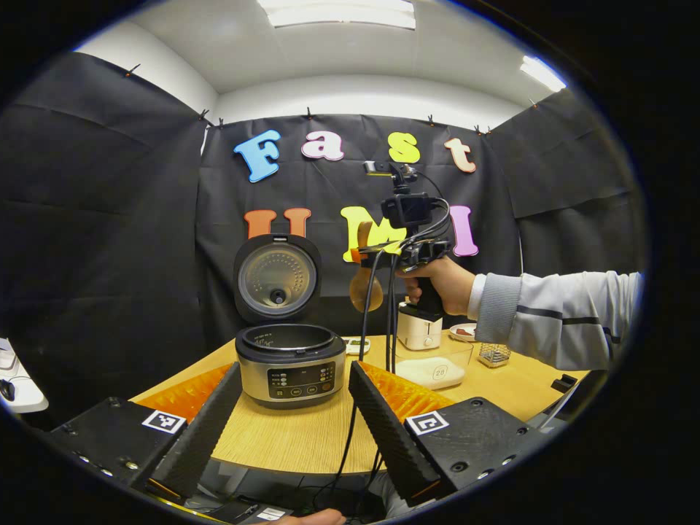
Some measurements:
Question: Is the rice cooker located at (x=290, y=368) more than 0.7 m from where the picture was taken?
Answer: no

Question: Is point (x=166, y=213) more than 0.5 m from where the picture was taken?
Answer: yes

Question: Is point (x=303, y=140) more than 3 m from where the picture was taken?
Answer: no

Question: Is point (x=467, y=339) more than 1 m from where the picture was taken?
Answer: no

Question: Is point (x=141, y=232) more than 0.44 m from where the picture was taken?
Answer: yes

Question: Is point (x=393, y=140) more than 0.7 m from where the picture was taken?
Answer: yes

